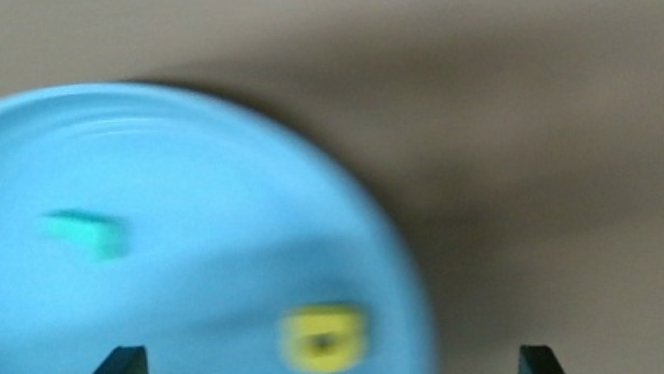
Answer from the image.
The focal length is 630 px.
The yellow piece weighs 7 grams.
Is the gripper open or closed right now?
The gripper is open, with its two tips well apart.

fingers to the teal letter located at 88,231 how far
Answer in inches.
4.4 inches.

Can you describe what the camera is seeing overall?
A round blue plate or shallow dish sits on a plain brownish surface, with a small teal piece and a small yellow piece on it. Two dark gripper tips show at the bottom edge, and the picture is rather blurry.

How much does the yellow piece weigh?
7 grams

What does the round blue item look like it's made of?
It looks like it's made of plastic.

